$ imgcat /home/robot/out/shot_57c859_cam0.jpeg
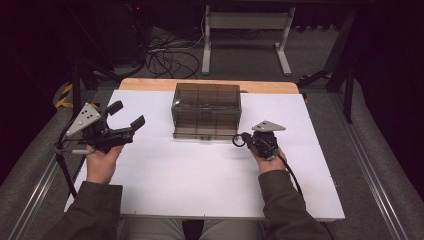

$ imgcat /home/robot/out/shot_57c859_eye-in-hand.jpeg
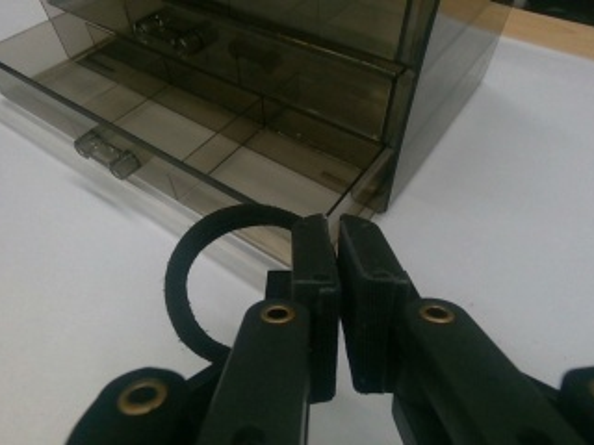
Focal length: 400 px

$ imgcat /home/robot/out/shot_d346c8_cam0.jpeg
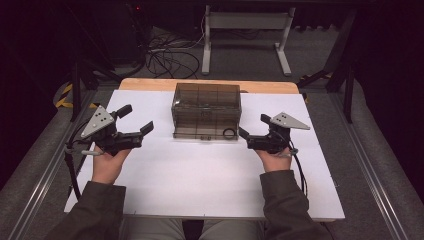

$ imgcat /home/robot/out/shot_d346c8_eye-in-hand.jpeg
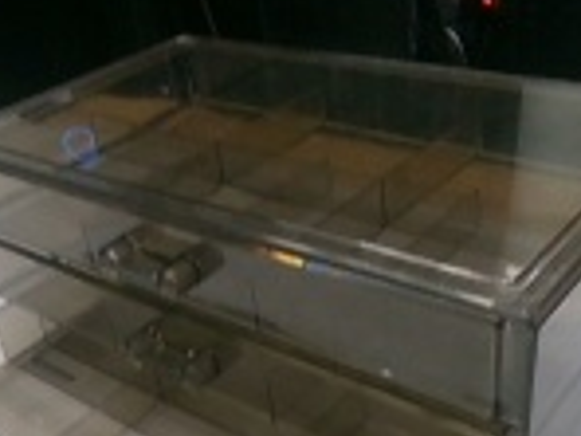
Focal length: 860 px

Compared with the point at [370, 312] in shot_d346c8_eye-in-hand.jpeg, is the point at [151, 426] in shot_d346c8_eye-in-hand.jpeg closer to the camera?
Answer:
No.
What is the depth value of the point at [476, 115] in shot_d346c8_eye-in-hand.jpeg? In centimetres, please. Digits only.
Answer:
29.9
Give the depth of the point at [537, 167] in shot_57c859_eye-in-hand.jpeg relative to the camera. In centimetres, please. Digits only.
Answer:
20.2
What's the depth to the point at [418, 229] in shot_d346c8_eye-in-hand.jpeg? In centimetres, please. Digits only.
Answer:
27.9
